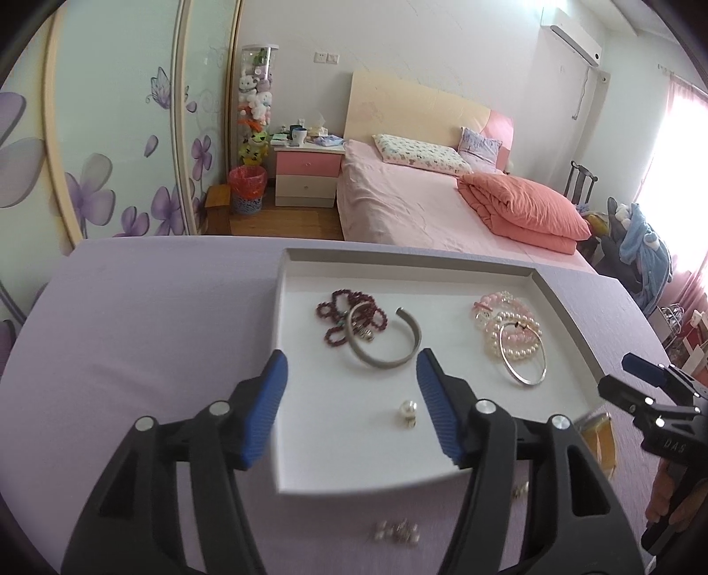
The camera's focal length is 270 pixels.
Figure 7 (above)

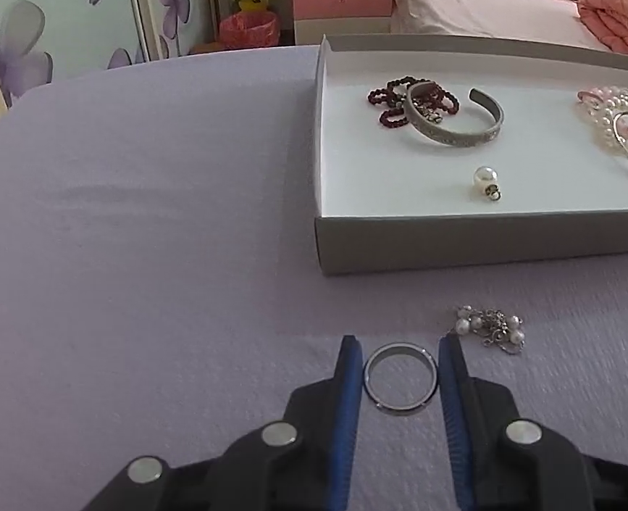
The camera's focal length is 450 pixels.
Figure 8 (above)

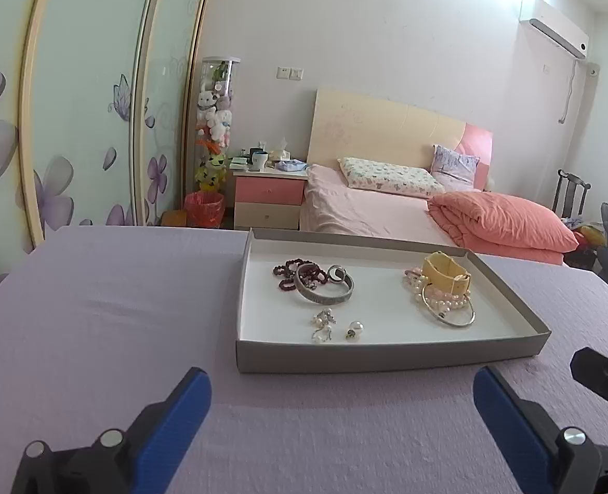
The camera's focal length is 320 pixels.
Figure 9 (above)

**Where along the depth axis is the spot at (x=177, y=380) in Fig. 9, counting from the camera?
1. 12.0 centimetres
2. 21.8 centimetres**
2

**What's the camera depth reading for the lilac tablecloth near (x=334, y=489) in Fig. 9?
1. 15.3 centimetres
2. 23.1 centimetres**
1

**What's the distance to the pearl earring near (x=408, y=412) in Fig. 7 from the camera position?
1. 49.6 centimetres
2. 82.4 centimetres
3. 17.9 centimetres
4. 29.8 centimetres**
3

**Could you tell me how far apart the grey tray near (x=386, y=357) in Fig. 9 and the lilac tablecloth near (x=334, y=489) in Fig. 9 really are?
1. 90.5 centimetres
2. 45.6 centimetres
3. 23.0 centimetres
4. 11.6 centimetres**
4

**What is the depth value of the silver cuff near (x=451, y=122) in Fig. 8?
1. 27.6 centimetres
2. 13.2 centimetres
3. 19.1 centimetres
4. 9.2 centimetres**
1

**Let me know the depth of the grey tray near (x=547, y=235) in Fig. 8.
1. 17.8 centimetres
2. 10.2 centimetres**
1

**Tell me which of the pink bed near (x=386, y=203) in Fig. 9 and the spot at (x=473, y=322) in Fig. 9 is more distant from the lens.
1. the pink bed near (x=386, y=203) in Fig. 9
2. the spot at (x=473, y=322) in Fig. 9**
1

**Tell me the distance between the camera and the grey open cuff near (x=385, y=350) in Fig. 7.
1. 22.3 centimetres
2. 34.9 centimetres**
1

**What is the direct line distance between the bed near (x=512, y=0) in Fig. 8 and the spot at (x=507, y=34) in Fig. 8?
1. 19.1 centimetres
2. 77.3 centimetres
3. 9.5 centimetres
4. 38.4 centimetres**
4

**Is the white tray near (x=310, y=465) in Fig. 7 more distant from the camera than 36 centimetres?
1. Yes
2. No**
2

